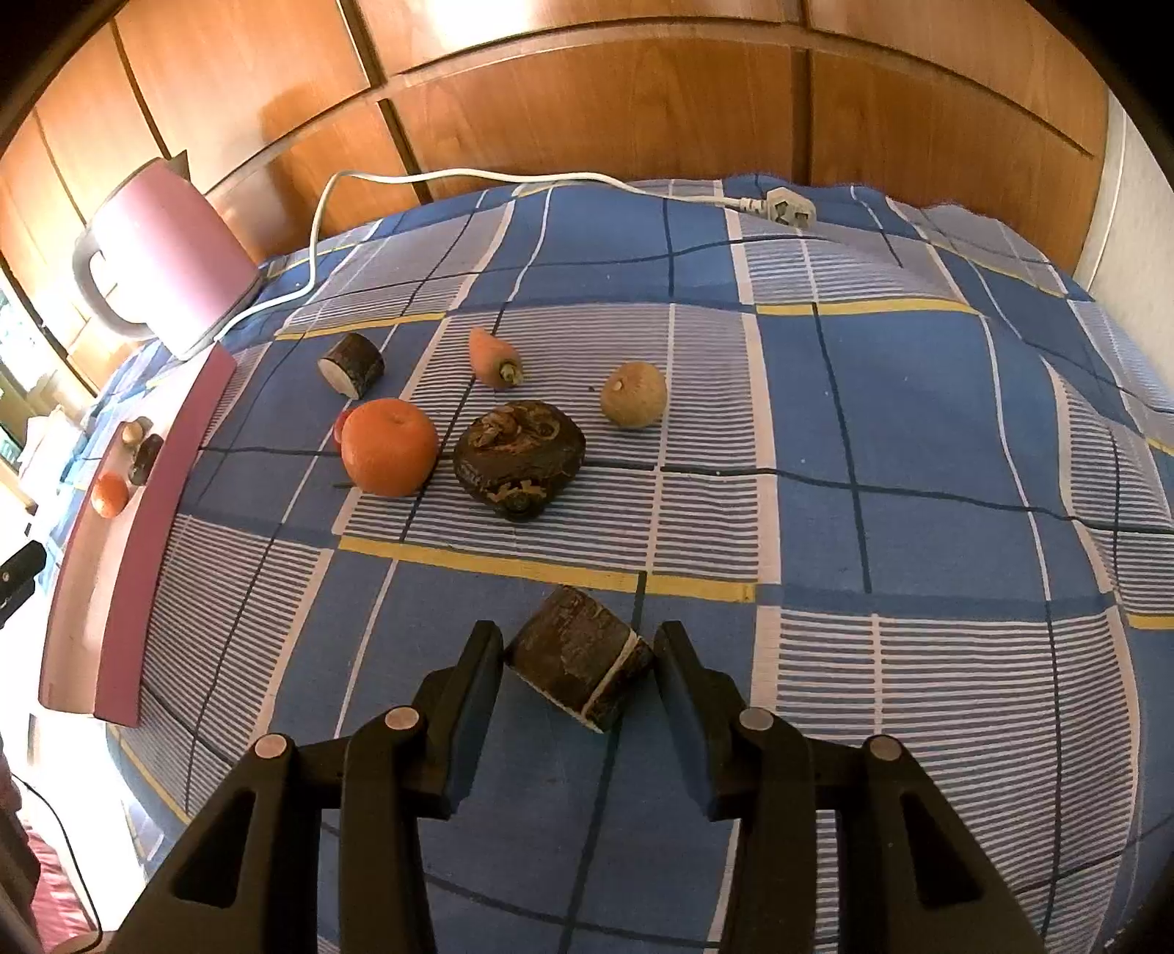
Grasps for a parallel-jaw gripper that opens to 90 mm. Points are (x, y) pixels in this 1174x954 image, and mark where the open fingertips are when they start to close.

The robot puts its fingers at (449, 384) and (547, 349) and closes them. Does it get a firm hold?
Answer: Yes

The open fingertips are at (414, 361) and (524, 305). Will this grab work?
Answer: No

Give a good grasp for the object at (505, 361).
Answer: [[448, 382], [520, 338]]

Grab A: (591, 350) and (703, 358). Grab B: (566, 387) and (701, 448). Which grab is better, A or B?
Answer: B

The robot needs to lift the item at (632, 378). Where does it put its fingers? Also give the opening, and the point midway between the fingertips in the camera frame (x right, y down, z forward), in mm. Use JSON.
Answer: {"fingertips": [[633, 468], [643, 359]], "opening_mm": 60, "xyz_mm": [24, -41, 173]}

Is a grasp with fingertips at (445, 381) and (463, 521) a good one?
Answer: No

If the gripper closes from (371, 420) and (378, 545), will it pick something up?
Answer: Yes

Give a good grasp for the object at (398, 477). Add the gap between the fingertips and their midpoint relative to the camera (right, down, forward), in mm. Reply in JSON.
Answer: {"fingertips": [[343, 508], [458, 418]], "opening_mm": 62, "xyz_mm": [-73, -21, 176]}

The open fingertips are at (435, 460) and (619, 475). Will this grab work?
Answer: No

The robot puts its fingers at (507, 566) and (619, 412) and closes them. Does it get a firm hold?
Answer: No

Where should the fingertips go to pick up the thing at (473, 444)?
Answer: [[462, 426], [595, 519]]

